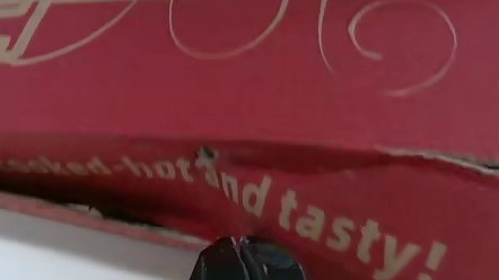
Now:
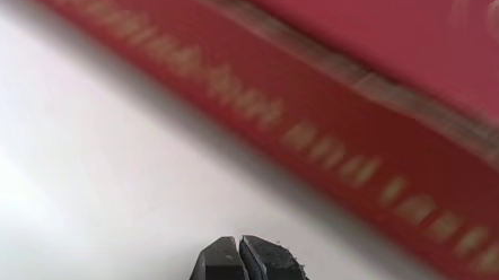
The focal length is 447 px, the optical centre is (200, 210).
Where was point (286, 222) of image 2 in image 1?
out of view
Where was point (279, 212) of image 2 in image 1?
out of view
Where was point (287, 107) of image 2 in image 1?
out of view
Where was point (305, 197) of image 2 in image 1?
out of view
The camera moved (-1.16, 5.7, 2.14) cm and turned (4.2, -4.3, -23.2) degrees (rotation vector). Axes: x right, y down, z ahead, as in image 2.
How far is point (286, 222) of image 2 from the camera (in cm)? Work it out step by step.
Same point in image 1: out of view, so can't triangulate
Depth: about 11.2 cm
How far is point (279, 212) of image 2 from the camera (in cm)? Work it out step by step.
Same point in image 1: out of view, so can't triangulate
Depth: about 11.3 cm
